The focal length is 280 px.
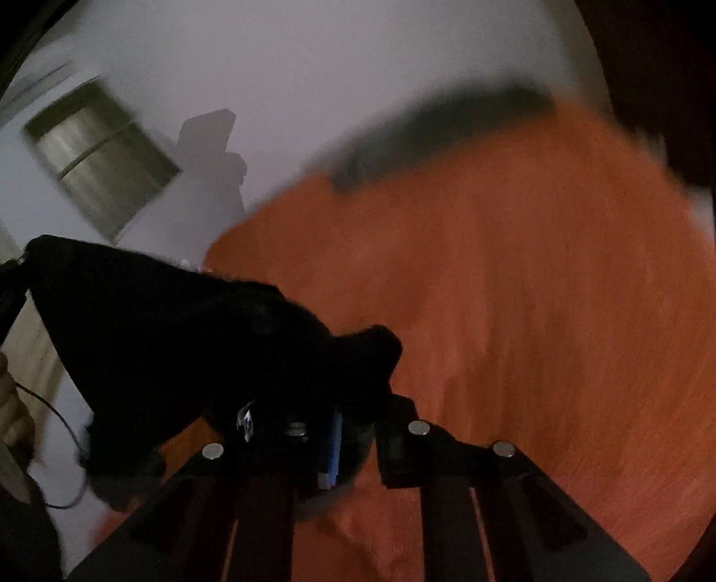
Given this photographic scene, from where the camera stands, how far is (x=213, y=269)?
3.669 ft

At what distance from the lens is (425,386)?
11.31 inches

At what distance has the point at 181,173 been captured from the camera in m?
1.135

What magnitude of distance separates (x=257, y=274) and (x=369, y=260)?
406 millimetres

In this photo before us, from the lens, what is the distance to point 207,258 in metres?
1.329

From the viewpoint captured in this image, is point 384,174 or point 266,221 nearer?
point 384,174

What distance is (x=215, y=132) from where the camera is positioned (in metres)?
0.978

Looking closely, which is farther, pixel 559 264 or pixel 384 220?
pixel 384 220

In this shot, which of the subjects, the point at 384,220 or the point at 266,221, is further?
the point at 266,221

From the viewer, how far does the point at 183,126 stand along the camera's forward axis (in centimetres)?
92.7

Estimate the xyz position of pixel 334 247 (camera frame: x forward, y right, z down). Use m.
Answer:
(0.581, -0.049, -0.120)

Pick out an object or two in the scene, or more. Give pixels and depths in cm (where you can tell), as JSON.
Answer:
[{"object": "black garment", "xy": [179, 340]}, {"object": "orange bedspread", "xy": [537, 313], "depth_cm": 25.2}]

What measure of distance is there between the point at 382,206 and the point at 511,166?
0.284 meters

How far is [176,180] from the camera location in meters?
1.167

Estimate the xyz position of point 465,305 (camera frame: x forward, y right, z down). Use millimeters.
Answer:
(319, 131, 2)

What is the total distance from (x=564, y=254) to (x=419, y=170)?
41.5cm

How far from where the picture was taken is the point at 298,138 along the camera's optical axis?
103.5 centimetres

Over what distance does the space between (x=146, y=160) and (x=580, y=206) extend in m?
1.768
